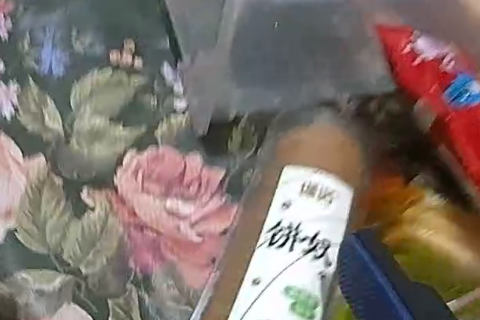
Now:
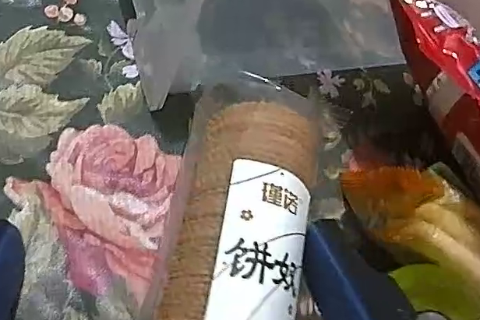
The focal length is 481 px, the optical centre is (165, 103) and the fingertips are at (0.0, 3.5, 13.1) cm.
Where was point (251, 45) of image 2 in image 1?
[278, 80]
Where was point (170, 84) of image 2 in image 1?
[211, 113]
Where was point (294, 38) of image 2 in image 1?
[319, 71]
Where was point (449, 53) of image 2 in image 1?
[427, 80]
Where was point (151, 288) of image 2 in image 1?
[196, 269]
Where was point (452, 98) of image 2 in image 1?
[431, 116]
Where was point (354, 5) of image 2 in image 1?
[370, 38]
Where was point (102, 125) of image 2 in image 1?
[158, 146]
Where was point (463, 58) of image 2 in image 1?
[438, 84]
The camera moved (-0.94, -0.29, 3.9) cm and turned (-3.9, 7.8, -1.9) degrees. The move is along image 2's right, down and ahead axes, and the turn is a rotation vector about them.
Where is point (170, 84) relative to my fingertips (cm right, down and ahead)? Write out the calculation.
In image 1: (211, 113)
Lens distortion: small
Without the rotation = (211, 113) rotated by (3.9, -7.8, 1.9) degrees = (146, 81)
Parallax in x = 146 - 170 = -24 px
Pixels from centre = 146 - 165 = -19 px
Depth = (focal length * move right - pixels from centre * move ahead) / parallax = (481 * (-0.94) - (-19) * 3.9) / (-24) = (-452.14 - (-74.1)) / (-24) = -378.04 / (-24) = 15.8 cm
Right of the camera = (x - centre x) * depth / focal length = (170 - 165) * 15.8 / 481 = 0.2 cm
Down from the camera = (y - centre y) * depth / focal length = (84 - 103) * 15.8 / 481 = -0.6 cm
Offset = (right, down, depth) - fingertips = (0.2, -0.6, 15.8) - (0.0, 3.5, 13.1) = (0.2, -4.1, 2.7) cm
Between the fingers? no
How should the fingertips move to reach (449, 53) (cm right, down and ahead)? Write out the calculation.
In image 1: (427, 80)
Lens distortion: noticeable, but triangulation still works here
Without the rotation = (427, 80) rotated by (3.9, -7.8, 1.9) degrees = (350, 57)
Parallax in x = 350 - 449 = -99 px
Pixels from centre = 350 - 165 = 185 px
Depth = (focal length * move right - pixels from centre * move ahead) / parallax = (481 * (-0.94) - 185 * 3.9) / (-99) = (-452.14 - 721.5) / (-99) = -1173.64 / (-99) = 11.9 cm
Right of the camera ~ 8.1 cm
Down from the camera ~ -1.4 cm
Offset = (right, down, depth) - fingertips = (8.1, -1.4, 11.9) - (0.0, 3.5, 13.1) = (8.1, -4.9, -1.2) cm
Between the fingers? no
